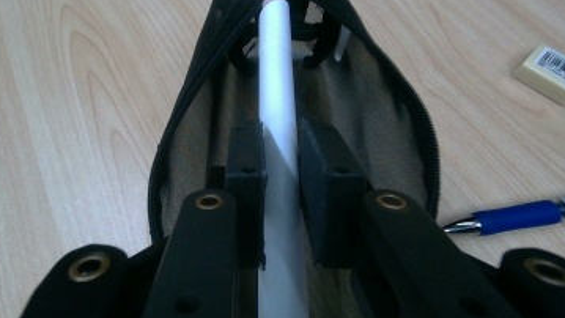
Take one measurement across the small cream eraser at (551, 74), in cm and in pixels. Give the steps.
True size ≈ 2.4 cm
Opposite edges: (542, 93), (562, 54)
Apparent size = √((562 − 542)² + (93 − 54)²) = 44 px
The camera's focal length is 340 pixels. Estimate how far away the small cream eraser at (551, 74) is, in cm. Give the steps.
Depth = focal length × true size / apparent size = 340 × 2.4 / 44 = 18.5 cm
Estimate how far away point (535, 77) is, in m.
0.197
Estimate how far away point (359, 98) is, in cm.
20.6
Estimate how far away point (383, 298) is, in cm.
6.2
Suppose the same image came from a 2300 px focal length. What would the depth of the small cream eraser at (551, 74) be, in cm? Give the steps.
Depth = focal length × true size / apparent size = 2300 × 2.4 / 44 = 125.5 cm
